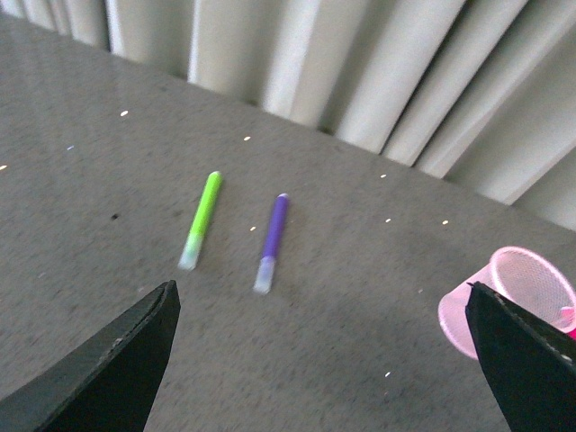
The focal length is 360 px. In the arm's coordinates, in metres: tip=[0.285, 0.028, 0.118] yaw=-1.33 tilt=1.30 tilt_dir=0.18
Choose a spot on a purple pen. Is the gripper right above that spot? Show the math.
Purple pen: at (273, 241)
Spot straight below the gripper: below the picture
Error right in the picture ≈ 0.027 m
Error up in the picture ≈ 0.206 m
Picture right, in the arm's axes = (cos(yaw), sin(yaw)) = (cos(-1.33), sin(-1.33)) = (0.238, -0.971)
Picture up, in the arm's axes = (-sin(yaw), cos(yaw)) = (0.971, 0.238)
Move = error right · picture right + error up · picture up = 0.027 · (0.238, -0.971) + 0.206 · (0.971, 0.238) = (0.206, 0.023) m
New position = tip + move = (0.285, 0.028) + (0.206, 0.023) = (0.491, 0.051) m
Distance to move = √(0.206² + 0.023²) = 0.207 m
Lined up (within 0.02 m)? 0.207 ≥ 0.02, so no
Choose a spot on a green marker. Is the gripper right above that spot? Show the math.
Green marker: at (201, 219)
Spot straight below the gripper: below the picture
Error right in the picture ≈ -0.054 m
Error up in the picture ≈ 0.215 m
Picture right, in the arm's axes = (cos(yaw), sin(yaw)) = (cos(-1.33), sin(-1.33)) = (0.238, -0.971)
Picture up, in the arm's axes = (-sin(yaw), cos(yaw)) = (0.971, 0.238)
Move = error right · picture right + error up · picture up = -0.054 · (0.238, -0.971) + 0.215 · (0.971, 0.238) = (0.196, 0.104) m
New position = tip + move = (0.285, 0.028) + (0.196, 0.104) = (0.481, 0.132) m
Distance to move = √(0.196² + 0.104²) = 0.222 m
Lined up (within 0.02 m)? 0.222 ≥ 0.02, so no
